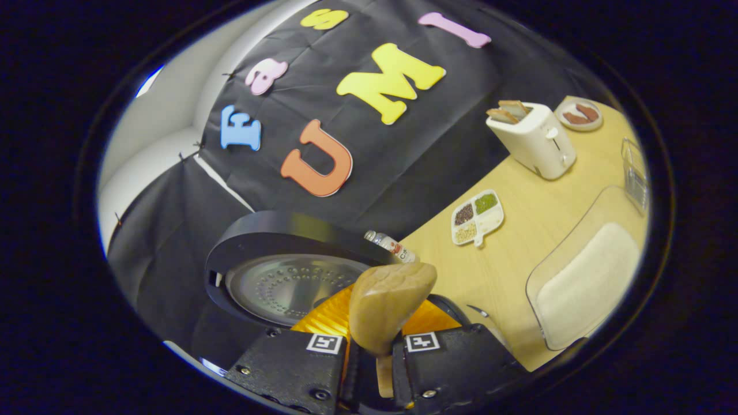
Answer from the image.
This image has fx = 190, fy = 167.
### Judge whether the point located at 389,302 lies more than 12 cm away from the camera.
no

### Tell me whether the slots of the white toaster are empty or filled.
The toaster's slots are filled, with what looks like bread sticking out of the top.

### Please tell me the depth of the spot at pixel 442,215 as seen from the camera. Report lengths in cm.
66.1 cm

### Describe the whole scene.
A black gripper with square printed markers holds a smooth wooden object in front of a round, dark-rimmed metallic item. On a light wooden table are a white toaster, a divided white dish of colorful contents, a small bottle and a clear tray with something white in it. Behind them, large colorful letters are fixed to a black cloth backdrop.

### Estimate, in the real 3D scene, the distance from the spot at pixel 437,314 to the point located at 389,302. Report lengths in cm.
4.5 cm

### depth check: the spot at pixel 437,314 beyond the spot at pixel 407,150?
no

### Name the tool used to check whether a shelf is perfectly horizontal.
A spirit level

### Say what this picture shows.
A wide-angle view from a gripper shows a wooden object held between its jaws, with a table of kitchen items and a black backdrop with colorful letters beyond.

